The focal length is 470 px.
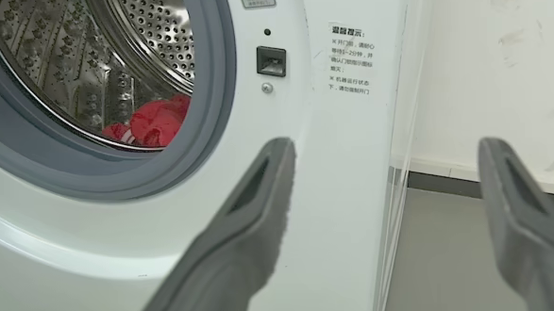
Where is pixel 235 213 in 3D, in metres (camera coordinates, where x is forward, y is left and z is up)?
(0.092, 0.007, -0.011)

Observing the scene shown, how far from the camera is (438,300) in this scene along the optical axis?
76.0 centimetres

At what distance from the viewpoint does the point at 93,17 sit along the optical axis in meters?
0.82

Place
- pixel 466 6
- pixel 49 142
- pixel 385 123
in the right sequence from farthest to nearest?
pixel 466 6 > pixel 49 142 > pixel 385 123

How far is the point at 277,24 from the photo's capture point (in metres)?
0.34

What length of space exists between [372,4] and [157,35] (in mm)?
616

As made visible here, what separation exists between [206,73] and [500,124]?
2.375 feet

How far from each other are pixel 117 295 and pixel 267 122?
0.28 m

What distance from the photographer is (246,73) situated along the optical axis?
1.223 ft

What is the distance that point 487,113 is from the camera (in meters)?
0.89

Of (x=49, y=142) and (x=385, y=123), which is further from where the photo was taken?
(x=49, y=142)

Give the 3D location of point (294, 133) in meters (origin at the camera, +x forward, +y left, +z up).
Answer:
(0.373, -0.014, 0.018)

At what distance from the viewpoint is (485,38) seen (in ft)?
2.71

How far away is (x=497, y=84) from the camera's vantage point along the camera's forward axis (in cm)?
85.8

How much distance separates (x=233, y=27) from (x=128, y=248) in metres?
0.28

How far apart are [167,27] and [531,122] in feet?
2.34

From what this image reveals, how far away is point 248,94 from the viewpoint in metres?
0.38

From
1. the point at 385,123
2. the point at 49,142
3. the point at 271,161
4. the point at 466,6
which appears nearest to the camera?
the point at 271,161

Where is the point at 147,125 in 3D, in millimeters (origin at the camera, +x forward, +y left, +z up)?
(633, 159, 40)

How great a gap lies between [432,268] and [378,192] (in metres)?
0.54

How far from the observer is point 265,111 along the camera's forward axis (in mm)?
383
